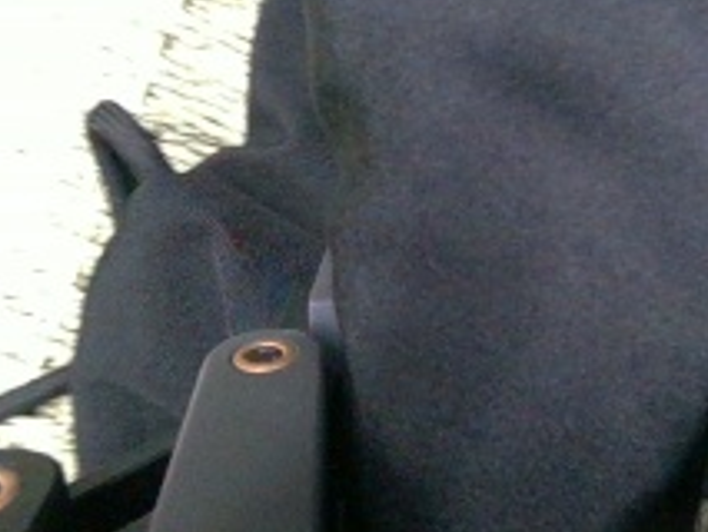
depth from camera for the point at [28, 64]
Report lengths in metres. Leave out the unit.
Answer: 0.16
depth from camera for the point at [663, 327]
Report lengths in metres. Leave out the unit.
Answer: 0.07
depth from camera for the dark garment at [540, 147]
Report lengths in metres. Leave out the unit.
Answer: 0.07
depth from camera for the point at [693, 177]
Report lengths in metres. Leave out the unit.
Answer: 0.07
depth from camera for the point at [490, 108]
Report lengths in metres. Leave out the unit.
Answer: 0.07
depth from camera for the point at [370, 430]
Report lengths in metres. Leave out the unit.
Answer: 0.08
